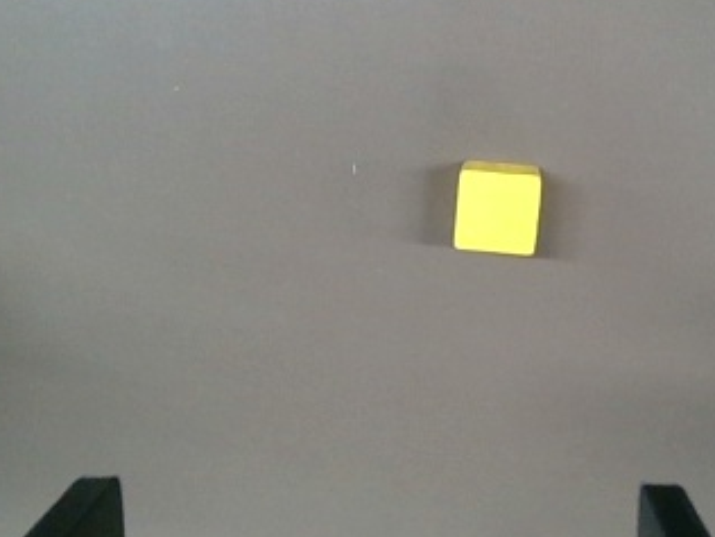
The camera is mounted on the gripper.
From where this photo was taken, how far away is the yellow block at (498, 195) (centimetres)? About 53.3 cm
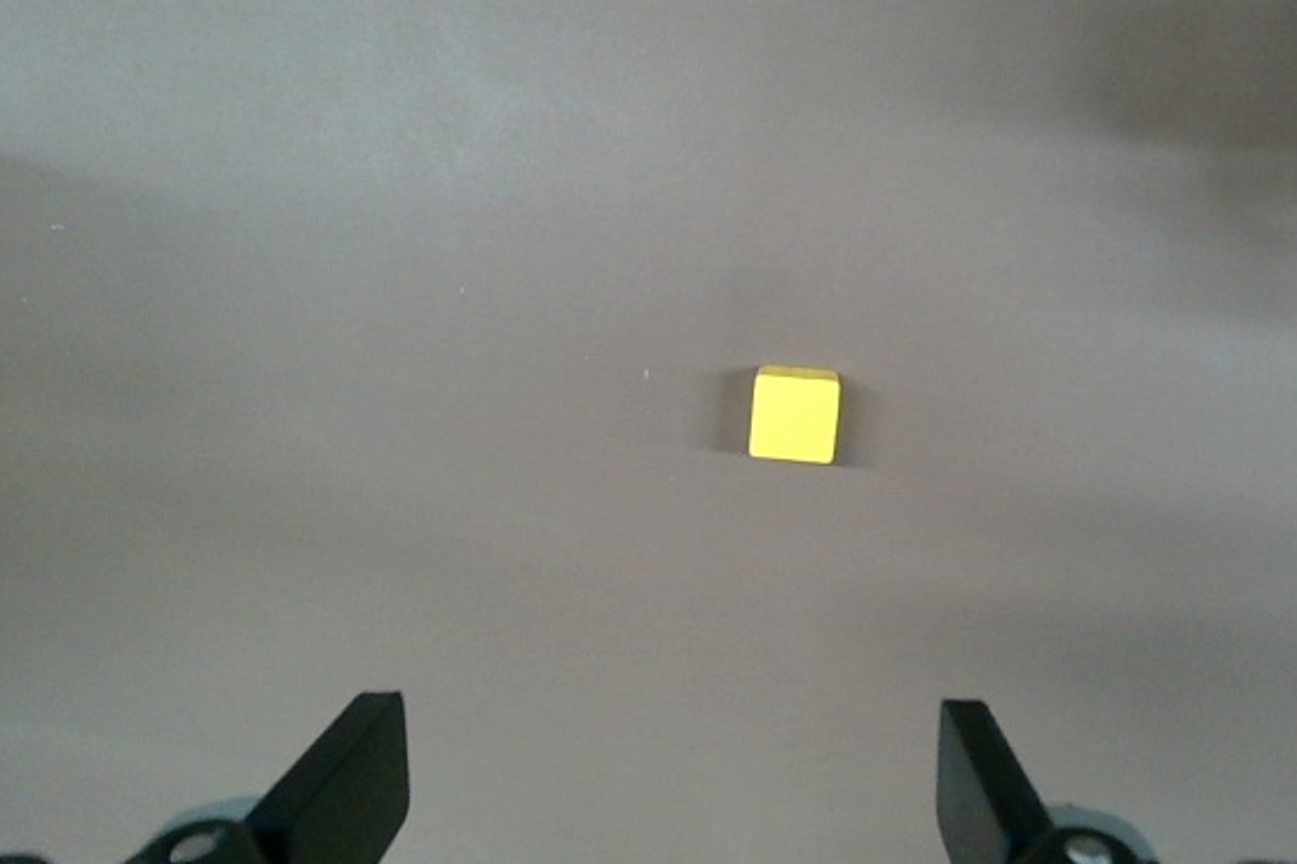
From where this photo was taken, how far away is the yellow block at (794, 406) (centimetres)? About 53.3 cm
